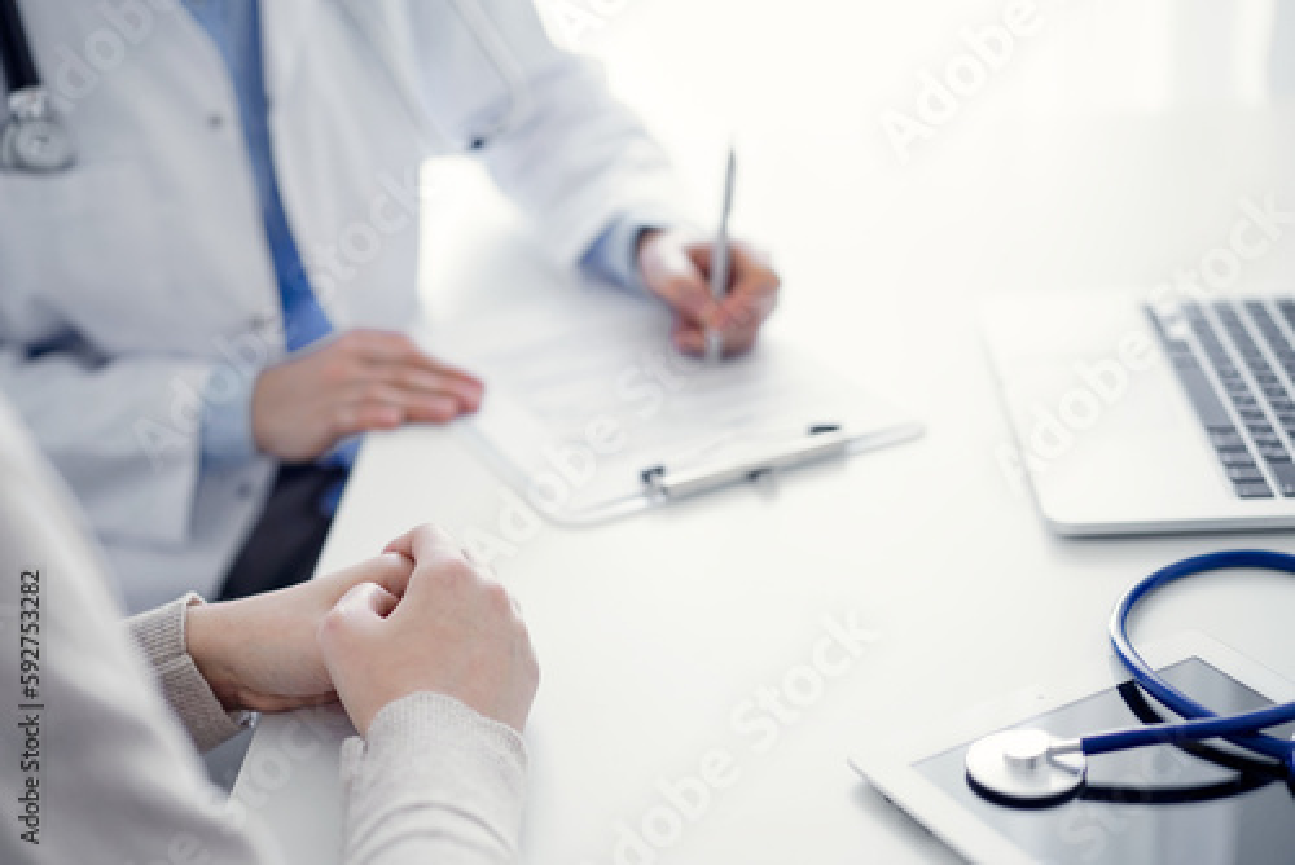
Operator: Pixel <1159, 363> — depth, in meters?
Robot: Estimated at 1.116 meters.
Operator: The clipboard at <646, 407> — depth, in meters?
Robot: Estimated at 1.137 meters.
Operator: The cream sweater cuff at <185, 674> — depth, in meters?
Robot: Estimated at 0.943 meters.
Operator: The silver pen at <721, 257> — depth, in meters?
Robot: Estimated at 1.208 meters.
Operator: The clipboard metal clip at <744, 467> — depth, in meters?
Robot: Estimated at 1.063 meters.
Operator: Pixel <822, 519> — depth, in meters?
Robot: Estimated at 1.038 meters.
